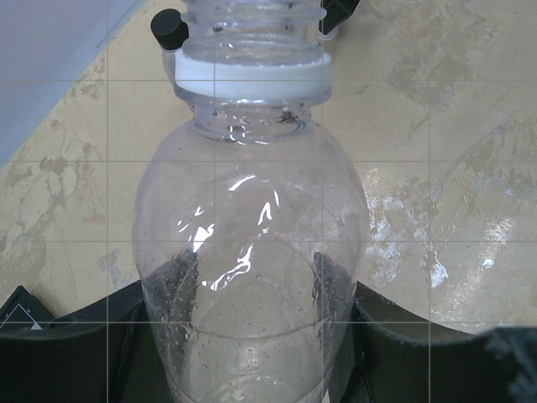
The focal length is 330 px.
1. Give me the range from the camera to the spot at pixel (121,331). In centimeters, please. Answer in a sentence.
The camera is 7.1 cm from the spot at pixel (121,331).
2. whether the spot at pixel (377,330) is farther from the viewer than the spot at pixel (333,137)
No.
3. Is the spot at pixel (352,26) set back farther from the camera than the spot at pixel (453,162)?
Yes.
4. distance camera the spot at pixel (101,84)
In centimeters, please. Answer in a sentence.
It's roughly 48.3 cm from the lens.
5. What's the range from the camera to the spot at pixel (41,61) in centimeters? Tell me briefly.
Maybe 47.8 cm.
